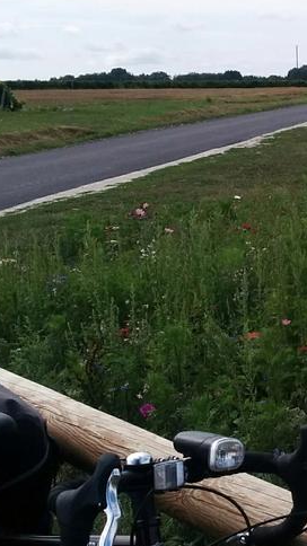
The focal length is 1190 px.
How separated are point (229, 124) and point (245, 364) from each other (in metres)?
32.1

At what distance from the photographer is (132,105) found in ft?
179

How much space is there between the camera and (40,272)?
7913 millimetres

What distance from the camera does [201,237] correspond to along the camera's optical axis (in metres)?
8.10

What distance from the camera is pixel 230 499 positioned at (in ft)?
8.02

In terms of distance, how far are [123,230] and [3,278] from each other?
2.04m

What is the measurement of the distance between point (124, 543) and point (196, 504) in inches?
23.4

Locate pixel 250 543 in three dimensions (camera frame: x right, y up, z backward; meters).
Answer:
(0.20, -0.56, -2.45)

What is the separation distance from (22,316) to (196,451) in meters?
5.44

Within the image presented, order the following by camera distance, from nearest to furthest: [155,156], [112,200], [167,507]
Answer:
[167,507], [112,200], [155,156]

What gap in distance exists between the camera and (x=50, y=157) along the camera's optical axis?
2508 cm

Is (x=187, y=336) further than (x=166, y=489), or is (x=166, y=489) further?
(x=187, y=336)

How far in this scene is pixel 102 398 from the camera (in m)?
5.97

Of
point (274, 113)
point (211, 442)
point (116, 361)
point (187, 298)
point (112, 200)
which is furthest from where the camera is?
point (274, 113)

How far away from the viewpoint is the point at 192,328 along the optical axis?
6747mm

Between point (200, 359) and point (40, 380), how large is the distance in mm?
847

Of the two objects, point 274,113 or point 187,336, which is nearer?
point 187,336

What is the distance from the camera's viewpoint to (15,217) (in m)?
13.8

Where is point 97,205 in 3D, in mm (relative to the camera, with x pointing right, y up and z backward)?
(-671, 809, -14444)

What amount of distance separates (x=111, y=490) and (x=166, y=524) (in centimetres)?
263

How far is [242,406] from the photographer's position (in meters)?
5.19

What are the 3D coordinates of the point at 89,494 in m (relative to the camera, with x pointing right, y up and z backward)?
(-0.11, -0.40, -2.12)

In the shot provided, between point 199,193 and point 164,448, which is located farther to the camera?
point 199,193
